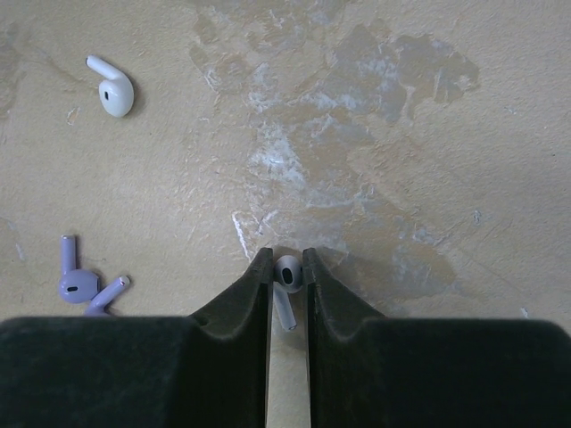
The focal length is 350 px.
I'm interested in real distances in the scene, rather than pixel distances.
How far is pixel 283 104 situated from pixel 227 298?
9.6 cm

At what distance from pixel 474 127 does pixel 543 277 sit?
0.067 meters

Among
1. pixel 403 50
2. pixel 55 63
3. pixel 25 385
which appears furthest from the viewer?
pixel 55 63

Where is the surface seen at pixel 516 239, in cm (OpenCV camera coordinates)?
(9.2, 0.8, 14.2)

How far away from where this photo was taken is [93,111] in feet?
0.550

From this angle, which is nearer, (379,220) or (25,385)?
(25,385)

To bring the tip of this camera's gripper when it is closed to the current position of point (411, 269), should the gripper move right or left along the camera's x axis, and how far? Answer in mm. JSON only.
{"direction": "right", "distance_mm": 52}

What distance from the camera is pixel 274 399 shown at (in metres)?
0.156

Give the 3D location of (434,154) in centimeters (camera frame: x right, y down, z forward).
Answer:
(6.0, -2.7, 14.7)

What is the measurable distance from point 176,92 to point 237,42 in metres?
0.036

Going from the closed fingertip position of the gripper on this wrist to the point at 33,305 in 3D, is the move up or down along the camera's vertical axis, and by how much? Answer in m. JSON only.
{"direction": "down", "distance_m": 0.027}

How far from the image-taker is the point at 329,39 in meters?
0.152

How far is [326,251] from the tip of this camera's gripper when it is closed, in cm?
1.7

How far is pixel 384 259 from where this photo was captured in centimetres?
14.9

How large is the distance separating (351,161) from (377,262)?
4.5 centimetres

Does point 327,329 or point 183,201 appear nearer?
point 327,329

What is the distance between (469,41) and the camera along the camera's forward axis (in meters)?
0.144

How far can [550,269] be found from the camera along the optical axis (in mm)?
141

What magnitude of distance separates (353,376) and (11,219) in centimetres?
19.6

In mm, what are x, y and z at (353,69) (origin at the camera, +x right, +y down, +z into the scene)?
(27, -65, 151)

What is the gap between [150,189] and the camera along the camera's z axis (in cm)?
16.4

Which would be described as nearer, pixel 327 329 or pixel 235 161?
pixel 327 329

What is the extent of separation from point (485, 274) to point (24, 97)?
9.10 inches

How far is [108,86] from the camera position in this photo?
0.500 feet

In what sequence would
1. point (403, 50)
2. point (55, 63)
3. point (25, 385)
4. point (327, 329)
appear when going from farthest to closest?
point (55, 63), point (403, 50), point (327, 329), point (25, 385)

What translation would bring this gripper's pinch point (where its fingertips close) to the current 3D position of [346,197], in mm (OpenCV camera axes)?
(25, -25, 2)

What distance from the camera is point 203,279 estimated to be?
0.160m
